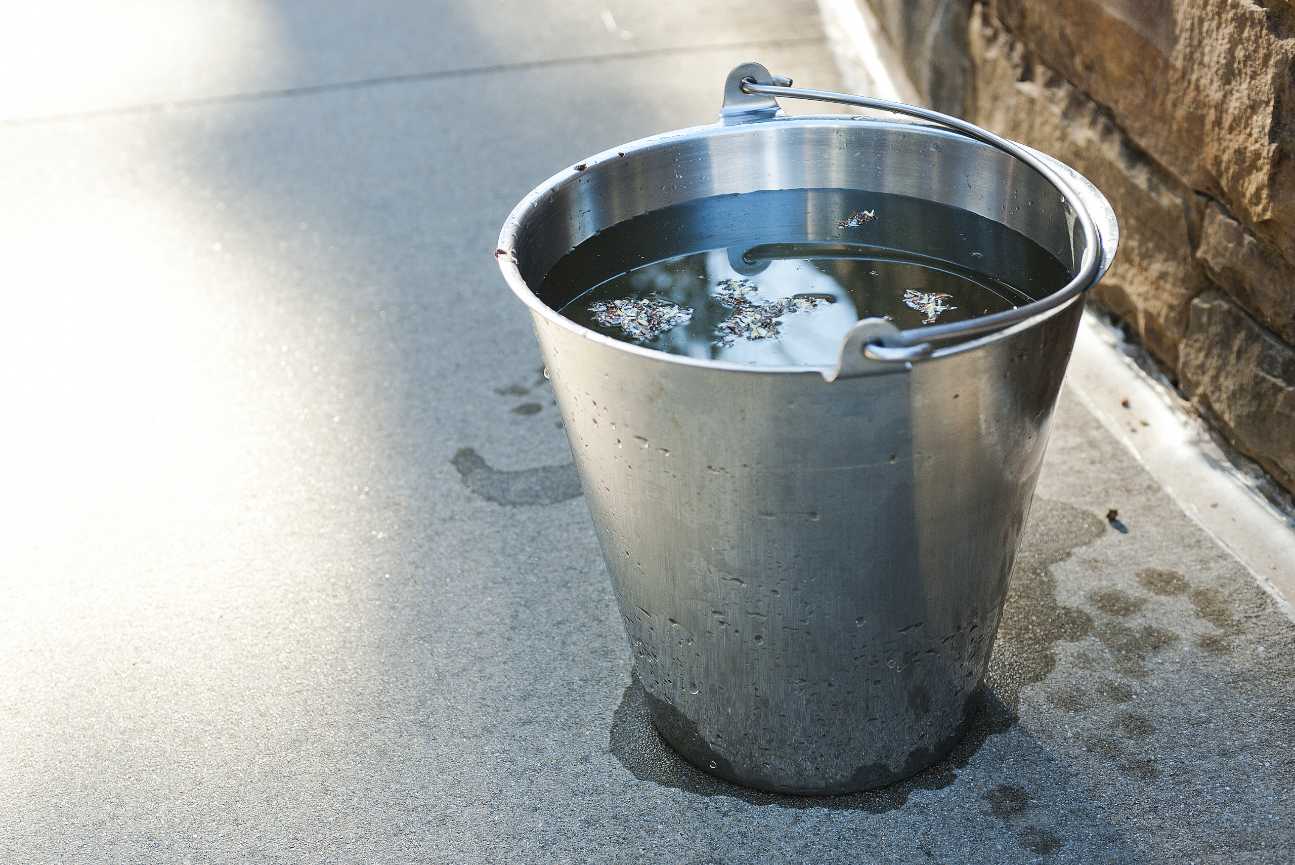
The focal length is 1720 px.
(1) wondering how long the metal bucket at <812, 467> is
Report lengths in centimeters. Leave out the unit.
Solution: 33
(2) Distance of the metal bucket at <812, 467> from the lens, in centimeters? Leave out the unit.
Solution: 76
